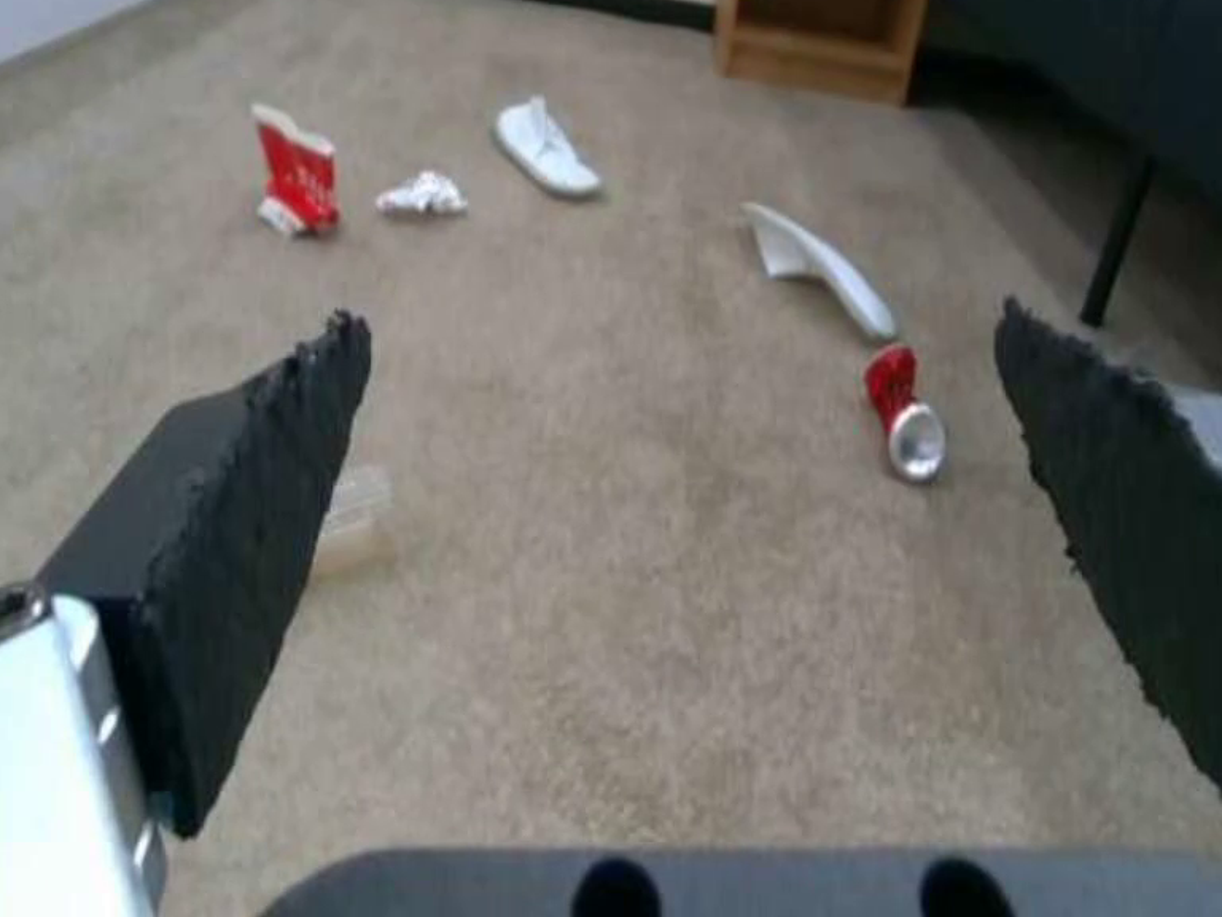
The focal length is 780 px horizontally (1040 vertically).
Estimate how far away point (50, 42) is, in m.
1.20
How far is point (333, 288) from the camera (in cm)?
83.7
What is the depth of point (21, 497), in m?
0.57
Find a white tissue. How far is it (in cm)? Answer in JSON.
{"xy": [420, 193], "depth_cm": 97.0}
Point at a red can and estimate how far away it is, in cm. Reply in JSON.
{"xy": [904, 409], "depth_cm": 72.8}
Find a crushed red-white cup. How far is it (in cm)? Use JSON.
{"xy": [295, 172], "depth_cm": 89.5}
